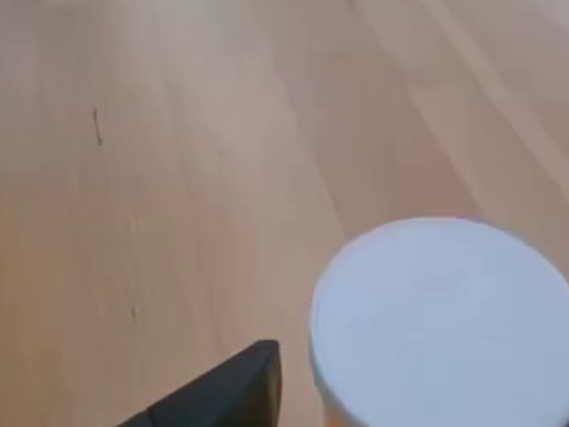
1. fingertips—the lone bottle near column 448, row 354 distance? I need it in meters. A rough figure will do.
0.03 m.
